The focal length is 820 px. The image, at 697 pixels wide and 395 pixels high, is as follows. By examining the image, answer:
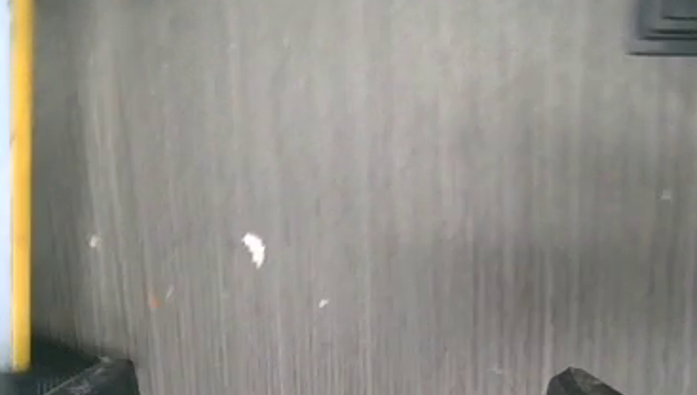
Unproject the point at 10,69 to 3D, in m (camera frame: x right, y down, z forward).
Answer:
(-0.100, -0.037, 0.248)

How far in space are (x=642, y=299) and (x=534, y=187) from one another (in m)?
0.040

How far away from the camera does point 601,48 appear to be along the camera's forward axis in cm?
20.4

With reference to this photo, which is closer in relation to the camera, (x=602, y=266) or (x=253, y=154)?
(x=602, y=266)

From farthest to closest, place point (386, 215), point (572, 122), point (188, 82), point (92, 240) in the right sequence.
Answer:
point (92, 240) > point (188, 82) > point (386, 215) > point (572, 122)

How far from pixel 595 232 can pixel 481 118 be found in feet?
0.137

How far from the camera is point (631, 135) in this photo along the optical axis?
20.4 centimetres

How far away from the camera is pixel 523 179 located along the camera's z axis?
217 millimetres

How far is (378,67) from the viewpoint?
0.751 feet

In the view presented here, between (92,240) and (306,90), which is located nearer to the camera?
(306,90)

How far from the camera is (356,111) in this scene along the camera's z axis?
23.3 cm

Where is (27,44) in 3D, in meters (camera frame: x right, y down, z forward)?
(-0.094, -0.044, 0.248)

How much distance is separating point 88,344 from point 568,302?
17.0 centimetres

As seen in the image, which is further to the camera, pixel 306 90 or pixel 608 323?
pixel 306 90

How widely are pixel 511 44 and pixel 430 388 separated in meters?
0.099

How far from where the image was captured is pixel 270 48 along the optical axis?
241 millimetres

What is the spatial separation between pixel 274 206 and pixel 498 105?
0.243 ft

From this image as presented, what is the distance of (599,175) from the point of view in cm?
20.9

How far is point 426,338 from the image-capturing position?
0.236 meters

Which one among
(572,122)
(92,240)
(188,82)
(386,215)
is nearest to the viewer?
(572,122)

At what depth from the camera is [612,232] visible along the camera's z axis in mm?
209

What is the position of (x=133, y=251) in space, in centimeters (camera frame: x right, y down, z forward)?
(-7.1, 1.8, 27.4)

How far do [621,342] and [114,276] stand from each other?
0.166m
